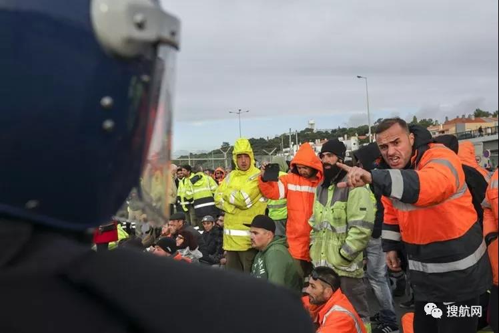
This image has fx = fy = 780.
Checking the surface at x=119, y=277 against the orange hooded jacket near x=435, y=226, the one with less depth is the surface at x=119, y=277.
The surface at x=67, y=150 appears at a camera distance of 286cm.
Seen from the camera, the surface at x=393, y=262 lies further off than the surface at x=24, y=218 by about 243cm.
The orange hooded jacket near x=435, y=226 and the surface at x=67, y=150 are 238cm apart.
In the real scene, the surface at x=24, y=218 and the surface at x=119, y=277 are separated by 41cm, point to point.
